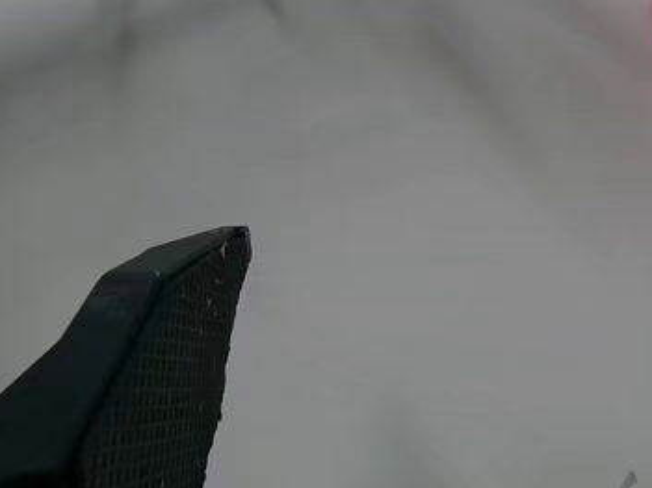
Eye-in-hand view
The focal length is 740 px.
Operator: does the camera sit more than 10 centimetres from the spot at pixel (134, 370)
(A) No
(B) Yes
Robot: A
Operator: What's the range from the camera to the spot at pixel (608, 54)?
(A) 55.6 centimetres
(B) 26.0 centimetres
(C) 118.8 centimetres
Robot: B
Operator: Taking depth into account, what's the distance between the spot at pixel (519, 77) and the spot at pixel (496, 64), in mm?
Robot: 11 millimetres
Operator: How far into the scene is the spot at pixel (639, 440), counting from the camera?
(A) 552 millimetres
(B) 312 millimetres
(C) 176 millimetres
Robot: C
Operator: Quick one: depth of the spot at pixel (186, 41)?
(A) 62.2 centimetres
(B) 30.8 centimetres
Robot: B
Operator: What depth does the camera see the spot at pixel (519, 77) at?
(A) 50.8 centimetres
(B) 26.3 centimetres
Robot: B
